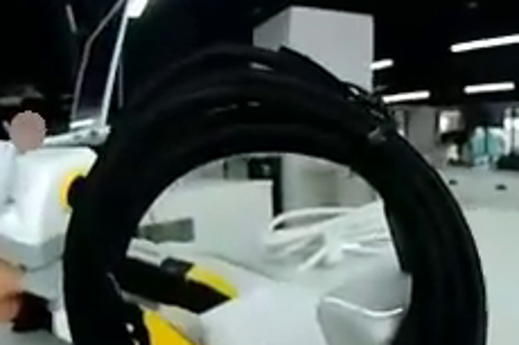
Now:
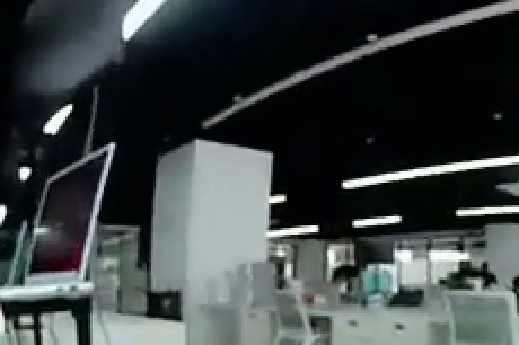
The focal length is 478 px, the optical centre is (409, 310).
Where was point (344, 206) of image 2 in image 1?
[454, 71]
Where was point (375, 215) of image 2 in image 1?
[487, 81]
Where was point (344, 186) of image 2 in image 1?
[452, 49]
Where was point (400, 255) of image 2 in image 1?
[513, 123]
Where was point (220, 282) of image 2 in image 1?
hidden
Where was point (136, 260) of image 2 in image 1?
hidden
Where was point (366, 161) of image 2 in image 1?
[473, 24]
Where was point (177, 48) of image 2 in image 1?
out of view
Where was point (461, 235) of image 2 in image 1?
out of view
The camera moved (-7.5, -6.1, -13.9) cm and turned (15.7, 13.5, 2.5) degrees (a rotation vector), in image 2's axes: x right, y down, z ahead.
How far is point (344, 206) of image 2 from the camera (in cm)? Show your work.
In image 1: (454, 71)
Lens distortion: too large to triangulate
Depth ≈ 514.0 cm
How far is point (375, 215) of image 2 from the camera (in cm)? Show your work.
In image 1: (487, 81)
Lens distortion: too large to triangulate
Depth ≈ 510.3 cm
